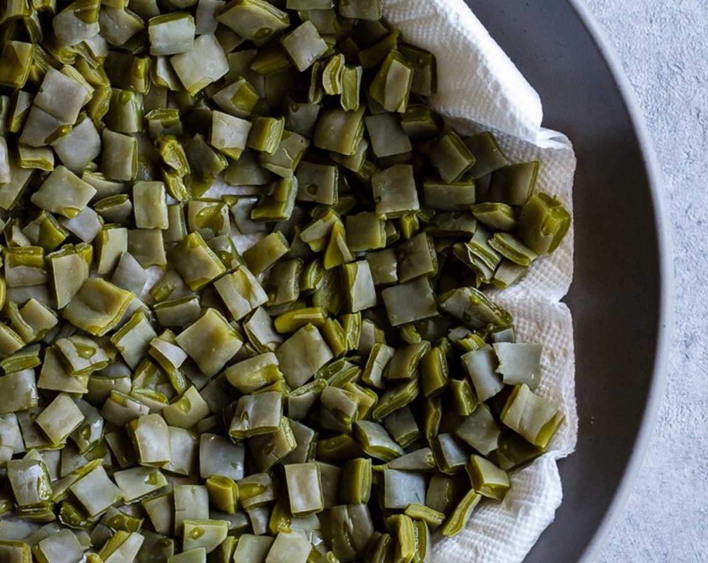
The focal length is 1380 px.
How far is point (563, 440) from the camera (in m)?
0.398
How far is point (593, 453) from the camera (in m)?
0.403
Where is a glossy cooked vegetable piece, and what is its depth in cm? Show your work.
Location: (100, 312)
Edges: (66, 318), (131, 293)
Span in the image = √((131 - 66)² + (318 - 293)²) = 70 px
True span ≈ 2.0 cm
Depth = focal length × true span / span in the image = 1380 × 2.0 / 70 = 39.4 cm
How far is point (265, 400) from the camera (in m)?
0.392
